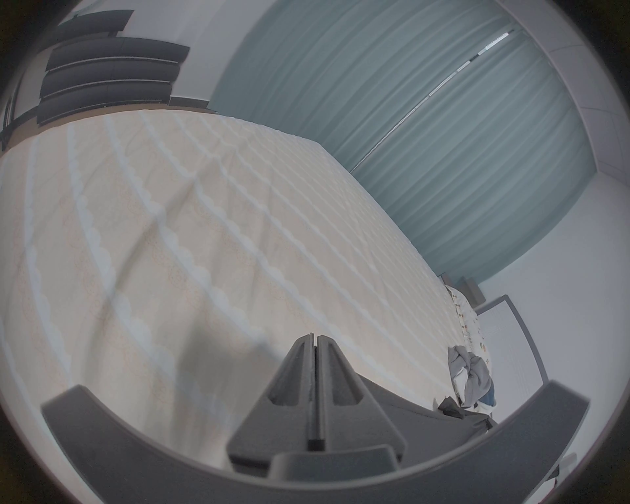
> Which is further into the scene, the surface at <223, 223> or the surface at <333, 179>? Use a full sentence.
As for the surface at <223, 223> and the surface at <333, 179>, the farther away is the surface at <333, 179>.
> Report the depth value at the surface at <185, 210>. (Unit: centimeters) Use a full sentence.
The surface at <185, 210> is at a depth of 17.8 cm.
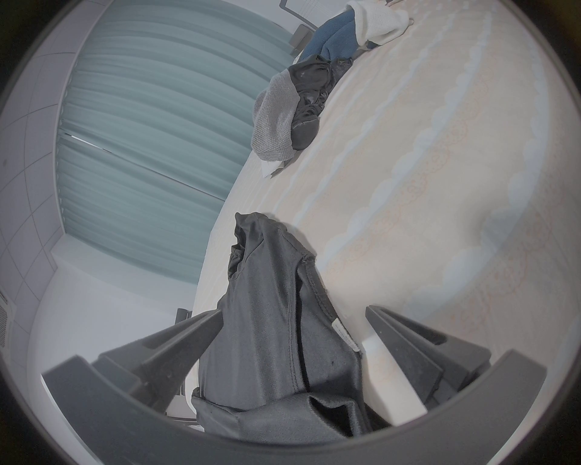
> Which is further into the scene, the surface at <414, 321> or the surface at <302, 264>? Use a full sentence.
As for the surface at <414, 321> and the surface at <302, 264>, the farther away is the surface at <302, 264>.
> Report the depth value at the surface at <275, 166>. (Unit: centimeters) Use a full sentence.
The surface at <275, 166> is at a depth of 29.3 cm.
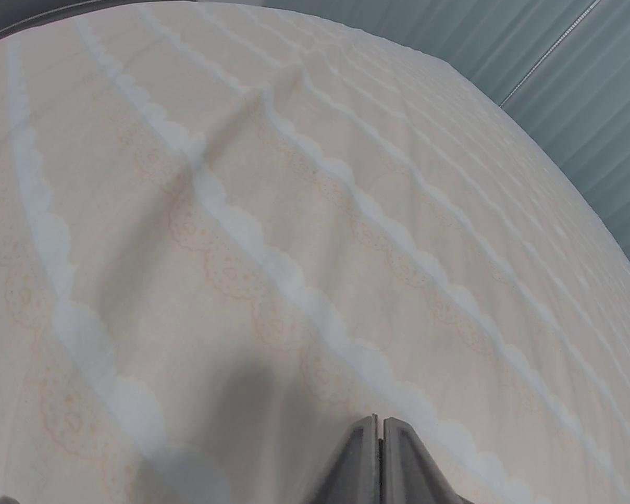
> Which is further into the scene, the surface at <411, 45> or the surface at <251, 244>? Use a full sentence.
As for the surface at <411, 45> and the surface at <251, 244>, the farther away is the surface at <411, 45>.
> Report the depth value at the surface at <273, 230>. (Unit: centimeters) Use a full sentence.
The surface at <273, 230> is at a depth of 13.2 cm.
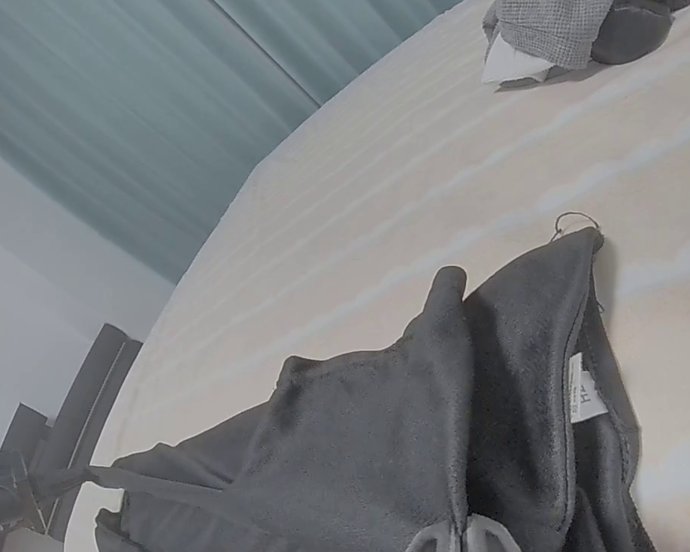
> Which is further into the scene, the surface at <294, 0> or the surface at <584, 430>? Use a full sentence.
As for the surface at <294, 0> and the surface at <584, 430>, the farther away is the surface at <294, 0>.
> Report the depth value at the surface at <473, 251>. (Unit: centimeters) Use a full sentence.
The surface at <473, 251> is at a depth of 21.7 cm.
